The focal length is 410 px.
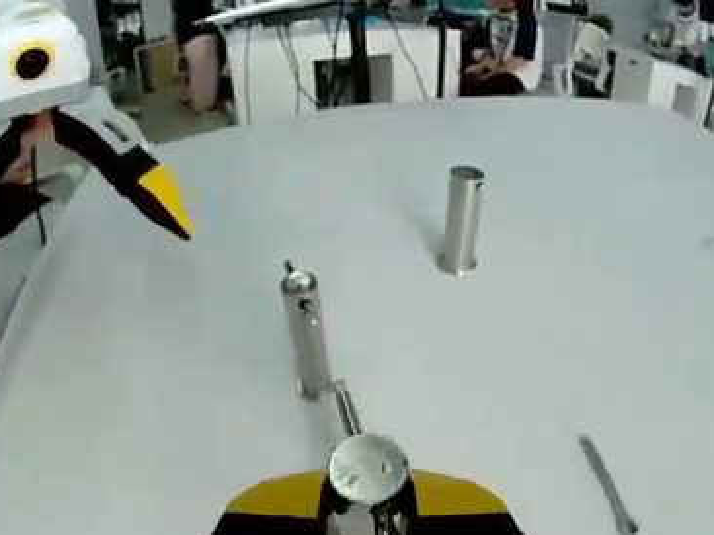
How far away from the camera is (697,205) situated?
338mm

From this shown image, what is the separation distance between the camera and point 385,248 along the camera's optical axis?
278mm

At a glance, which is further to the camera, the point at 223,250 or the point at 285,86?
the point at 285,86

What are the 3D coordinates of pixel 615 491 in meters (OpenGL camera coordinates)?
(0.111, -0.092, -0.130)

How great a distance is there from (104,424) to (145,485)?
0.146 feet

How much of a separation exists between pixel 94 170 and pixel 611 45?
3859 millimetres

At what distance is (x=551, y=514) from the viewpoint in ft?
0.421

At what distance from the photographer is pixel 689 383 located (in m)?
0.168

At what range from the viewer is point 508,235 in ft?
0.943

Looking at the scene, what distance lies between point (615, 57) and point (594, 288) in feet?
12.045

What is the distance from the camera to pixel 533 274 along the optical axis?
0.251 meters

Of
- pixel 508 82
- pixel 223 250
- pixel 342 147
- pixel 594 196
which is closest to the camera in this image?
pixel 223 250

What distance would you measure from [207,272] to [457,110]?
0.444 m

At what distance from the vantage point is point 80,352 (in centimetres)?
20.6

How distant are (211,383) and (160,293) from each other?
0.091 meters

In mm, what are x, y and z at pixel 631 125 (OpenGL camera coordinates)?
(468, 248, -563)

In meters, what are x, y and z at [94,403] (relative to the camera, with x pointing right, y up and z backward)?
(-0.138, -0.070, -0.177)

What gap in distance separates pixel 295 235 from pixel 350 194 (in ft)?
0.242

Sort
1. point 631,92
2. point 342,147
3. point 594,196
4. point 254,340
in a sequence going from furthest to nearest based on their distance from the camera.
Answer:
point 631,92 > point 342,147 > point 594,196 > point 254,340

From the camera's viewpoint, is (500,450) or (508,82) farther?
(508,82)

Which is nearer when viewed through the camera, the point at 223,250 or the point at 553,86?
the point at 223,250

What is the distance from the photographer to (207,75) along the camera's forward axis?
3.122 metres

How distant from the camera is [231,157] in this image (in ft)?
1.436
